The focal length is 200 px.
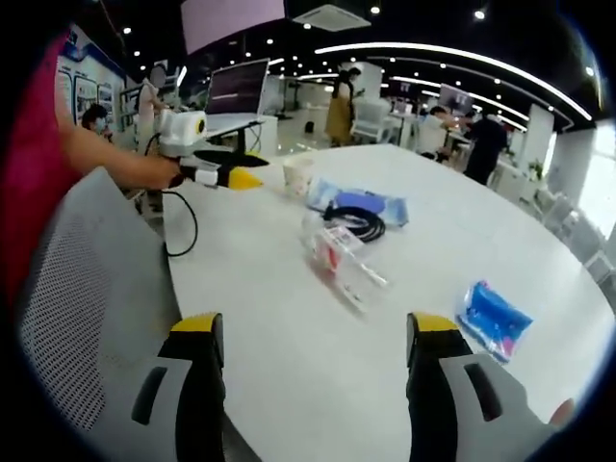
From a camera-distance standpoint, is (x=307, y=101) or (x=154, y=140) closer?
(x=154, y=140)

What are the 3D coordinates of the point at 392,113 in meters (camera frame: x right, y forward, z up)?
(1.387, 2.982, 1.993)

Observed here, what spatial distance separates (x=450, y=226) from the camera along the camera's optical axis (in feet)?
1.337

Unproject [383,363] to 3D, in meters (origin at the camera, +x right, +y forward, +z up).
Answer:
(0.077, 0.177, -0.149)

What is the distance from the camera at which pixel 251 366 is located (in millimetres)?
169

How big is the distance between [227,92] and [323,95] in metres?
4.982

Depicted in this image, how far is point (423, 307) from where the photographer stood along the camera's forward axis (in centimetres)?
23.7

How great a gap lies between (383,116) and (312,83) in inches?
126.49

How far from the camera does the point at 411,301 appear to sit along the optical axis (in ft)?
0.804

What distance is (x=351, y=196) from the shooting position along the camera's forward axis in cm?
45.3

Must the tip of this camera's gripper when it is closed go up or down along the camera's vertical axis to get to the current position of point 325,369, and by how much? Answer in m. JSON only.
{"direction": "down", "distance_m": 0.092}

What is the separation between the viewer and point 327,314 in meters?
0.231

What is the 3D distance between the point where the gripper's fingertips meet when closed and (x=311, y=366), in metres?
0.102

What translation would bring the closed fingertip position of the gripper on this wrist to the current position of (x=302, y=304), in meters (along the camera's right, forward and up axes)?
(-0.024, 0.113, -0.041)

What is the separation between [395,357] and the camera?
181 millimetres

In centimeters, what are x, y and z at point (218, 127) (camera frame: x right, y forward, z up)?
(-29.7, 54.2, 31.4)

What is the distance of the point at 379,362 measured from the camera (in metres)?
0.178

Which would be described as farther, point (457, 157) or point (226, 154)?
point (457, 157)

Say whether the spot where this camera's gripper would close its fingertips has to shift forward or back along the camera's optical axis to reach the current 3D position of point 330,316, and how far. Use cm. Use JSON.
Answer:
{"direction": "forward", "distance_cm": 10.1}

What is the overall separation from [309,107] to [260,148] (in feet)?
12.730

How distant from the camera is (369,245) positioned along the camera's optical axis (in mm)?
340

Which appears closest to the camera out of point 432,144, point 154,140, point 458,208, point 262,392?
point 262,392

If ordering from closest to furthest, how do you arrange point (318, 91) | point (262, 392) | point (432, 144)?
1. point (262, 392)
2. point (432, 144)
3. point (318, 91)

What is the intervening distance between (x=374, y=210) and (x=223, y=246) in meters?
0.301

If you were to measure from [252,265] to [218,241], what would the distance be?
0.290 ft

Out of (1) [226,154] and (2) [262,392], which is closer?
(2) [262,392]

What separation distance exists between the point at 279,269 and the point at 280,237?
74 mm
